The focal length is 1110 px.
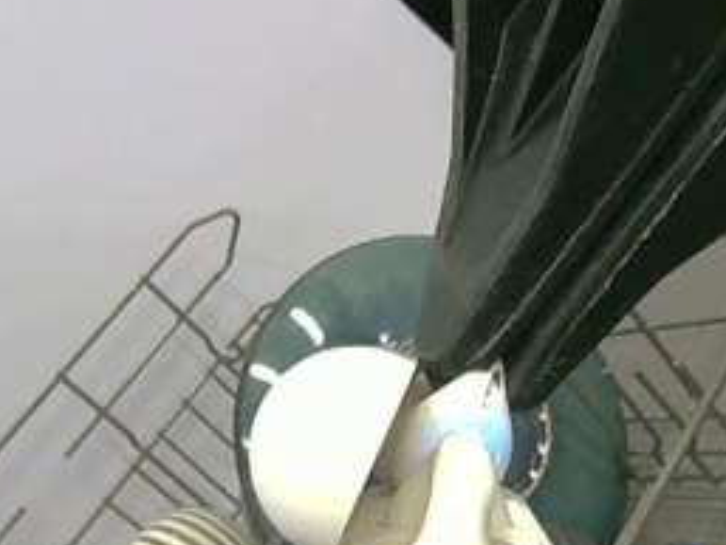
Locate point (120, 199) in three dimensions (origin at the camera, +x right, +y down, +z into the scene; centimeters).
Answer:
(-16.4, -4.8, 79.0)

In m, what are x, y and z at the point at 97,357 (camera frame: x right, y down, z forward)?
(-0.178, 0.059, 0.767)

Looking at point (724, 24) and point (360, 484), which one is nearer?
point (360, 484)

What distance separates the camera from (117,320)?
77.7 centimetres

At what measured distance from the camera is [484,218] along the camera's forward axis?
16.1cm

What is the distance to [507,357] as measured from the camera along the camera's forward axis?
0.15 metres

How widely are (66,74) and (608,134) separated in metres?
0.68

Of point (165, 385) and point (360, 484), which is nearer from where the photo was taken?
point (360, 484)

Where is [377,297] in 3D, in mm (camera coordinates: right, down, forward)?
(8, 13, 541)

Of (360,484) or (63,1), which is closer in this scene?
(360,484)

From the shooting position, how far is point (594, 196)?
14.8 centimetres

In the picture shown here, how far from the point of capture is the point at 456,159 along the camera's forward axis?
0.575ft

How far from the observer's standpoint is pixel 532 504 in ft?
1.71

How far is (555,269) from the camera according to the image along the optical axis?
0.15 meters

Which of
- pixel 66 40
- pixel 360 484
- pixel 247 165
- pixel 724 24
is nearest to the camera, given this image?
pixel 360 484

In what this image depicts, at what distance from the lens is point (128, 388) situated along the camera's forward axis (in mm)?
774

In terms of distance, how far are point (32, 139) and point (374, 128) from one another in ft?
0.90

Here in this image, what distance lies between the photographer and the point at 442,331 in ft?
0.50

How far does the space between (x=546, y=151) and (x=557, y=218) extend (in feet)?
0.05

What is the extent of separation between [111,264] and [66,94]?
0.12 metres

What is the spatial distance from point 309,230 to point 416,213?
10.6 cm

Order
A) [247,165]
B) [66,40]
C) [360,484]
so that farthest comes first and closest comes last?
[247,165] → [66,40] → [360,484]
